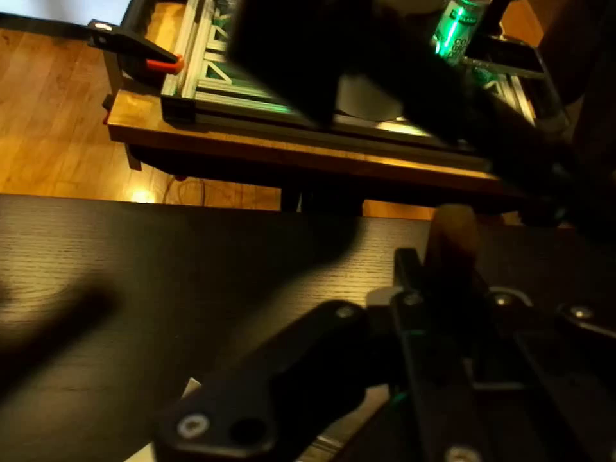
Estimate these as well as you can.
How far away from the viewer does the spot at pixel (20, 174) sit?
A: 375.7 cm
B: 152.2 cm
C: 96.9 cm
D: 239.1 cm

B

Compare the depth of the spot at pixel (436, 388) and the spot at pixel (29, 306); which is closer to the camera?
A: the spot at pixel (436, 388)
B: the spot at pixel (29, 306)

A

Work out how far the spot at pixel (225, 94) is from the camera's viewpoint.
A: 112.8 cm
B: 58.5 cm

B

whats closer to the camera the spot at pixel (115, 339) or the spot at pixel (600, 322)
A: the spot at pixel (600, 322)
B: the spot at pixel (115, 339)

A

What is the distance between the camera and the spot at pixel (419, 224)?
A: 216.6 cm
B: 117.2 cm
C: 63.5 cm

C

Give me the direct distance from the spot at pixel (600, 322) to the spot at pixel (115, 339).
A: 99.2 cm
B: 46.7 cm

B

